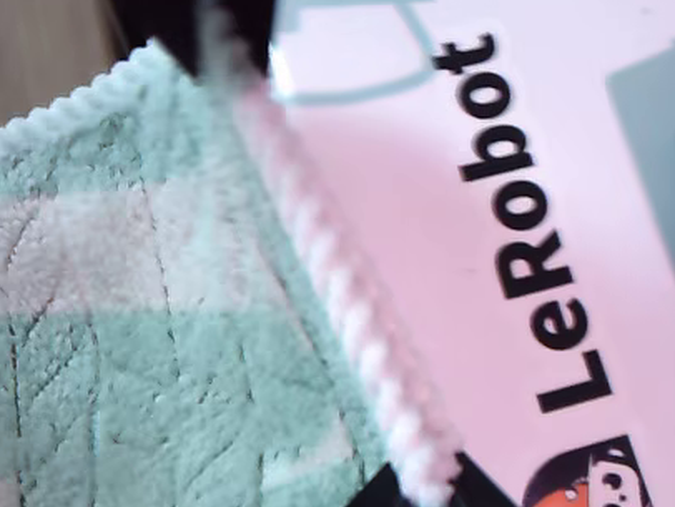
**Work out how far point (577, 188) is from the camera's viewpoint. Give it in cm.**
It's about 21 centimetres away.

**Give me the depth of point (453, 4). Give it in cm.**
23 centimetres.

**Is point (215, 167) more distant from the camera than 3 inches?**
Yes.

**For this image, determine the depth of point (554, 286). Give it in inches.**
Estimated at 8 inches.

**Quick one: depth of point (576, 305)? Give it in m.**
Close to 0.20 metres.

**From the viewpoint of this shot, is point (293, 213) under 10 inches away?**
Yes.

